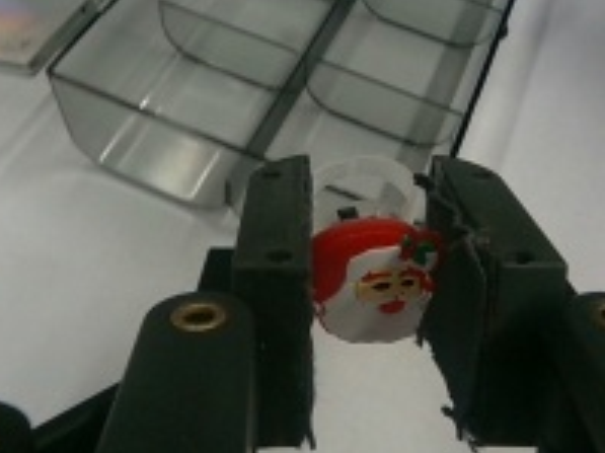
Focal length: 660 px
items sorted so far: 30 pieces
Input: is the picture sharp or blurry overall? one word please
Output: blurry
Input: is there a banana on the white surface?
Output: no, no banana there
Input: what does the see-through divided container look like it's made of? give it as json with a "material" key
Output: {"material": "plastic"}
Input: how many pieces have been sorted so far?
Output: 30 pieces so far
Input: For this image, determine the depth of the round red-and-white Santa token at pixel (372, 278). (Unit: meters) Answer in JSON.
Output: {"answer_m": 0.090}
